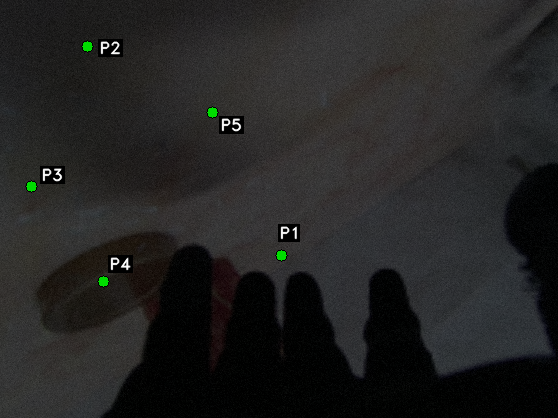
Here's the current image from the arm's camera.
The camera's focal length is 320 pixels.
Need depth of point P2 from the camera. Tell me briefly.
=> The camera is separated from point P2 by 105 millimeters.
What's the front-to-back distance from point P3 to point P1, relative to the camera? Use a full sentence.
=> In this image, point P1 is behind point P3 by roughly 361 millimeters.
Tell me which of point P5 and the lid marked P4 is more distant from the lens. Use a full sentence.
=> Between point P5 and the lid marked P4, the more distant from the lens is the lid marked P4.
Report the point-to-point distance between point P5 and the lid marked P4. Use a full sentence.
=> The estimated distance from the lid marked P4 to point P5 is 121 millimeters.
